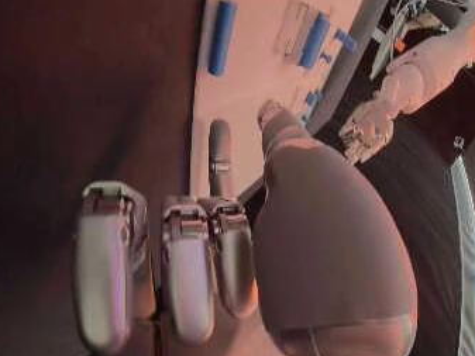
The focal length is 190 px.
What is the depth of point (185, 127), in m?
0.179
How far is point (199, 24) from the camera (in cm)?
12.5
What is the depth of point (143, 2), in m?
0.083
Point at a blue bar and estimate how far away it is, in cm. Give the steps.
Location: (221, 35)
Edge pixels: (214, 74), (228, 0)
Size in the image = √((228 − 214)² + (74 − 0)²) = 75 px
True size ≈ 4.8 cm
Depth = focal length × true size ÷ size in the image = 190 × 4.8 ÷ 75 = 12.2 cm
